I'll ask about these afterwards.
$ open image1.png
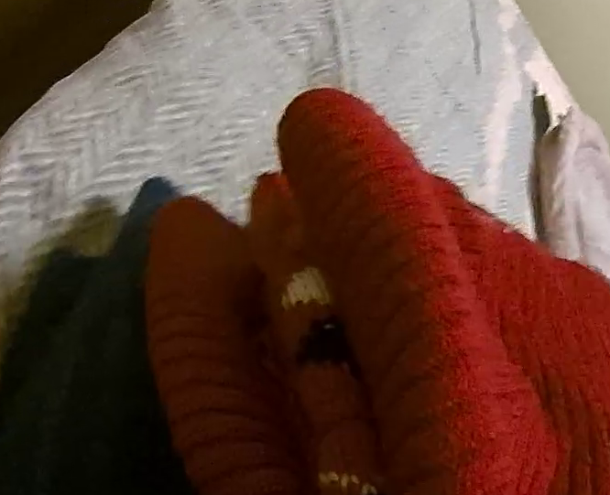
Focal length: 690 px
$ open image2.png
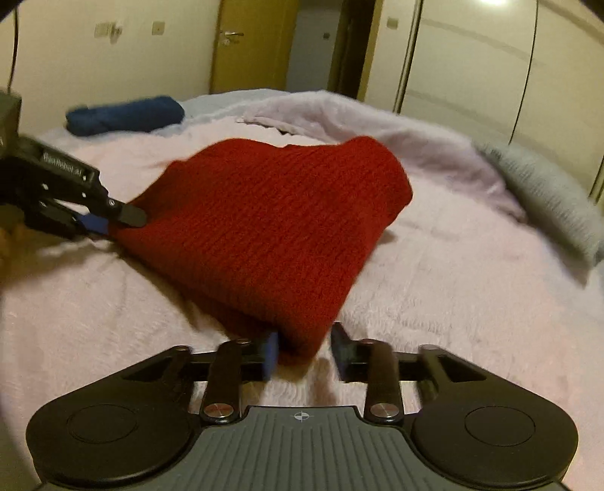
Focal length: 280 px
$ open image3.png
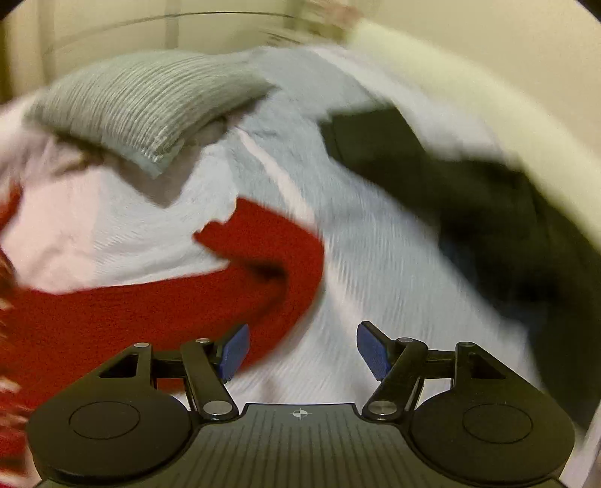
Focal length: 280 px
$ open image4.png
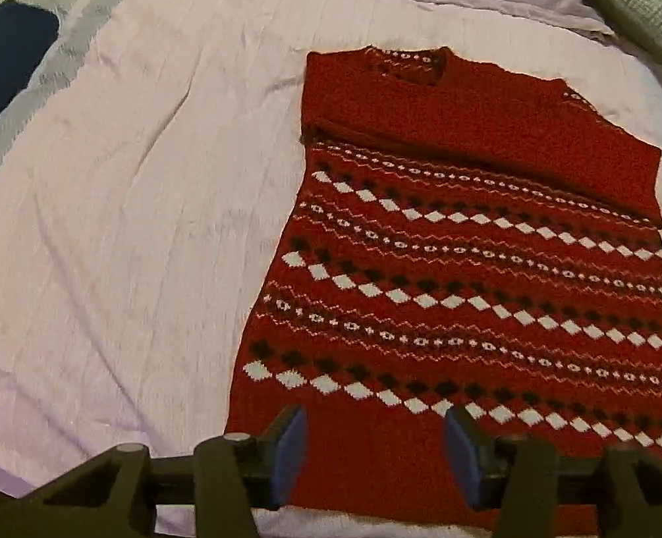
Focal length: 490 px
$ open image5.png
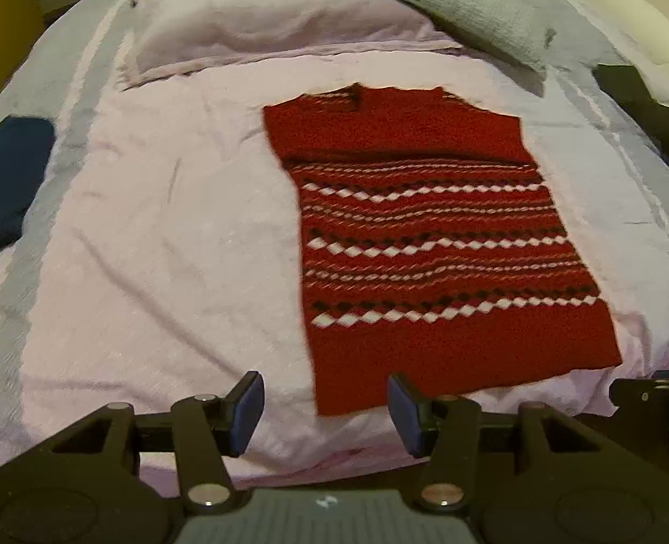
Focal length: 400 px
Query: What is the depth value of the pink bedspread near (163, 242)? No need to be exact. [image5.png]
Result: 0.48 m.
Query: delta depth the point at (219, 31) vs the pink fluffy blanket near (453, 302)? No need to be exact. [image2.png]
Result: 1.14 m.
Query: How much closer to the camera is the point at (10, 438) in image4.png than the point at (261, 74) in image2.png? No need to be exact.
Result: 1.50 m.
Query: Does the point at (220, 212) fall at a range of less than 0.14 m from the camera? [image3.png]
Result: No.
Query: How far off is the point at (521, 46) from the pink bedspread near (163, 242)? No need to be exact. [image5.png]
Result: 0.82 m.
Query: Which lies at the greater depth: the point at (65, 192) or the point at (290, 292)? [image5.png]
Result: The point at (65, 192).
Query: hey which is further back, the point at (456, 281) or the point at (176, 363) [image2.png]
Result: The point at (456, 281).
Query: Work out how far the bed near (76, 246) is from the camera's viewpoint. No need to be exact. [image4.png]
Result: 0.42 m.
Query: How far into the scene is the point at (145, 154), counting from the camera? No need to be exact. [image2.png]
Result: 0.40 m.
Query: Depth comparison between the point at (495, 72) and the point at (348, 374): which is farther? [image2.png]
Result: The point at (495, 72).
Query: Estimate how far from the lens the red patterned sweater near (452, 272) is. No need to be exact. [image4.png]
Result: 0.43 m.
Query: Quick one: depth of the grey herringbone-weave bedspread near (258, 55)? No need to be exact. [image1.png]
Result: 0.37 m.
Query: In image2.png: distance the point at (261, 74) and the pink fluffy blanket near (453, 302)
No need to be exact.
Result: 2.25 m.
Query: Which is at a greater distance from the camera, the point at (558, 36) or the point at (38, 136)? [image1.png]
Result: The point at (558, 36).
